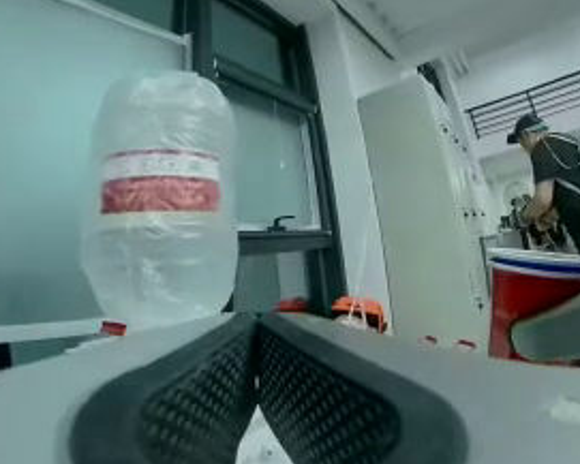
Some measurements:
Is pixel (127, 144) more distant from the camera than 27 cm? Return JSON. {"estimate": true}
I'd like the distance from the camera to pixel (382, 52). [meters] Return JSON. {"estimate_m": 2.634}
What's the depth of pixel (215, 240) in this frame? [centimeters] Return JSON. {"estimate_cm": 52.2}
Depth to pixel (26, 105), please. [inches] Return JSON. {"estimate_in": 30.2}
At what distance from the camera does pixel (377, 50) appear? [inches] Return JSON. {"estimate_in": 100.8}
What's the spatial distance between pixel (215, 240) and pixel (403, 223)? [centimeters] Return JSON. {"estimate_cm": 138.2}
